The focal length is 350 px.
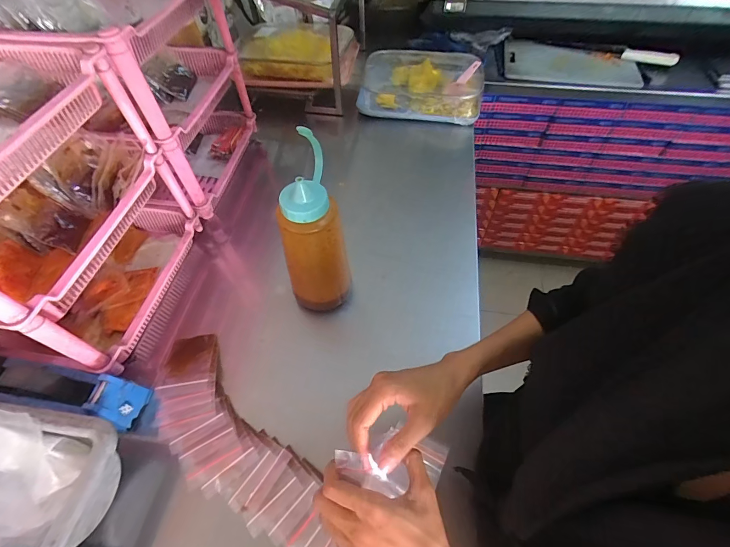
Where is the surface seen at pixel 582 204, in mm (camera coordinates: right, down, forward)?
(839, -267, 1359)

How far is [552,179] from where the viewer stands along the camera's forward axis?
4.203ft

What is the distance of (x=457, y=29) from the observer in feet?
3.723

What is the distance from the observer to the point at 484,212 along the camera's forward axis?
57.44 inches

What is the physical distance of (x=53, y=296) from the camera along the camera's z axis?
0.393 m

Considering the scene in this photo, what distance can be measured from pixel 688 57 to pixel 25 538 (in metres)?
1.684

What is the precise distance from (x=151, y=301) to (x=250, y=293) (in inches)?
11.93

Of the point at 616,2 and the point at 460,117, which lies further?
the point at 616,2

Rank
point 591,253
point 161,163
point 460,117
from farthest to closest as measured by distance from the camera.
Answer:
point 591,253, point 460,117, point 161,163

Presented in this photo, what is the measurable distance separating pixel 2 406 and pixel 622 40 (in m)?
1.613

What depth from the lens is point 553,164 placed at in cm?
123.1

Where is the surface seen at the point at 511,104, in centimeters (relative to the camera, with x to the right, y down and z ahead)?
(45.0, -51.7, 107.9)

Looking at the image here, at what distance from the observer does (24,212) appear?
0.444 metres

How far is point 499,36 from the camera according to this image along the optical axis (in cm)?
113.6

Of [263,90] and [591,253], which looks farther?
[591,253]

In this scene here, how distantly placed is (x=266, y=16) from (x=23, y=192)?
82.6cm

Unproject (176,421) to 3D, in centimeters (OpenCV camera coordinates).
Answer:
(-24.9, 19.7, 46.6)

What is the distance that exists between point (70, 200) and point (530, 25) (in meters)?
1.292

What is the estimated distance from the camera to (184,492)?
422mm

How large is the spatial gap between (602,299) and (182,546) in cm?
54.5

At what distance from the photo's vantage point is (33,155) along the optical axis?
36.6 cm

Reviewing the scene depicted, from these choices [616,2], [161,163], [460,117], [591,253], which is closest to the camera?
[161,163]
